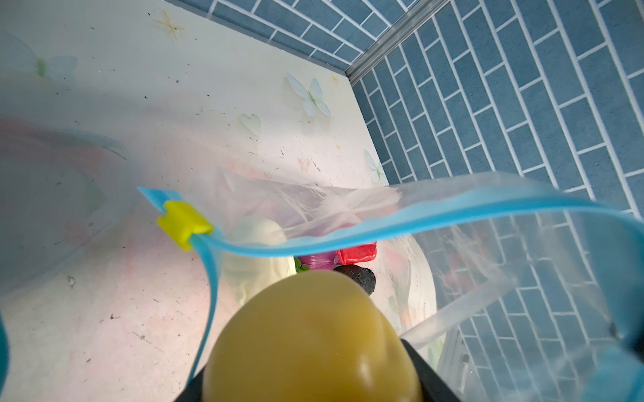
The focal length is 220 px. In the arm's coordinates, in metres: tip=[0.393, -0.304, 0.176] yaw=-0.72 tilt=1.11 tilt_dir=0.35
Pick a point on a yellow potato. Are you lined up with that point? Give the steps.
Yellow potato: pixel (352, 355)
Spot straight below the gripper: (182, 343)
Offset right in the image ≈ -0.017 m (measured in the arm's xy plane; from this camera angle, the point appears right of the landing spot)
Offset up in the image ≈ 0.001 m
Image right, in the arm's axes = (cos(yaw), sin(yaw)) = (cos(-0.72), sin(-0.72)) = (0.752, -0.659)
Image up, in the arm's axes = (-sin(yaw), cos(yaw)) = (0.659, 0.752)
Move = offset right · image right + offset up · image up = -0.017 · (0.752, -0.659) + 0.001 · (0.659, 0.752) = (-0.012, 0.012) m
Target = tip + move = (0.393, -0.304) + (-0.012, 0.012) = (0.381, -0.292) m
Length of the move = √((-0.012)² + 0.012²) = 0.017 m
Lined up (within 0.02 m)? 0.017 < 0.02, so yes
